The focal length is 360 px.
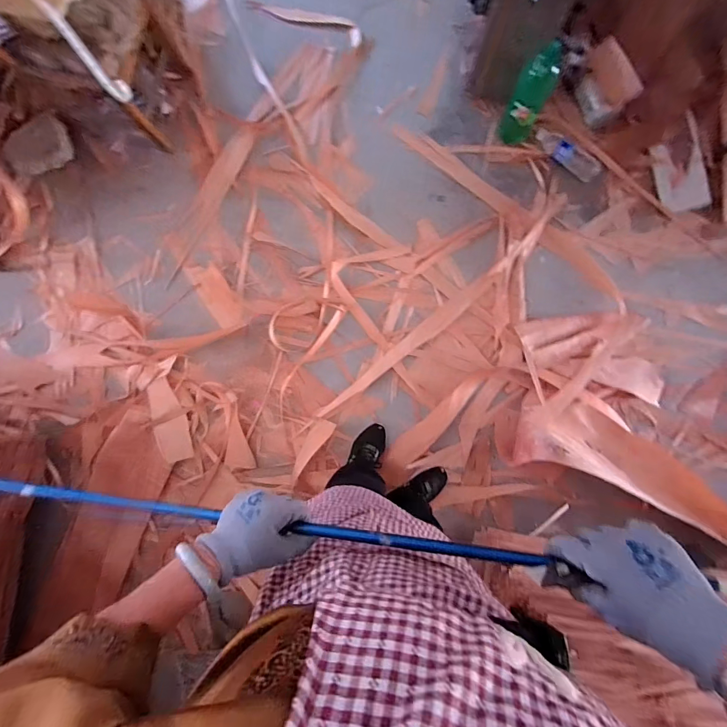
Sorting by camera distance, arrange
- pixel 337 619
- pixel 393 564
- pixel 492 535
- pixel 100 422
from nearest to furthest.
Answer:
pixel 337 619 → pixel 393 564 → pixel 492 535 → pixel 100 422

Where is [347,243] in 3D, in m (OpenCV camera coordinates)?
(-0.053, -0.406, 1.209)

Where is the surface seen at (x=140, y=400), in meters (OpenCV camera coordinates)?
(-0.743, 0.123, 1.197)

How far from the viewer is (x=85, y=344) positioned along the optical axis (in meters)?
1.250

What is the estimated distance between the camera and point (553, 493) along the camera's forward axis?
1.172 m

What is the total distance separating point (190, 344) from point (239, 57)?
0.999m

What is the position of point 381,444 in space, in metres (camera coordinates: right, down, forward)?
(0.060, 0.268, 1.188)

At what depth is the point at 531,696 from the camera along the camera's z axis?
0.654 feet

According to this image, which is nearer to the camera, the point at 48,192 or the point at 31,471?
the point at 31,471

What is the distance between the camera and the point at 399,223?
3.995 ft

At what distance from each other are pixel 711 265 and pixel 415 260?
0.935 metres

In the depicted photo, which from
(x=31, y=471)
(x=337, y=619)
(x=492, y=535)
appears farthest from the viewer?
(x=31, y=471)

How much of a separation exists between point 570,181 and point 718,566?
121.3 centimetres

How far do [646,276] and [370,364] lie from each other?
0.945m

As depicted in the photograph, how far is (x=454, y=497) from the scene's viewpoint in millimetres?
1187

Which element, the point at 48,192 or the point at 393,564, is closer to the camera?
the point at 393,564

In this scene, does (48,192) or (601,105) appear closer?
(601,105)

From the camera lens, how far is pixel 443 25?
120.2 centimetres

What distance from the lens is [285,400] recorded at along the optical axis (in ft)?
3.968

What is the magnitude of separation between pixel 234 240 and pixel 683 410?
5.150ft

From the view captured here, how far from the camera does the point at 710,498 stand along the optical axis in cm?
109.1

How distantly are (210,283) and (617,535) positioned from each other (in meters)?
1.262

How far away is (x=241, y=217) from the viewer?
1.227 metres
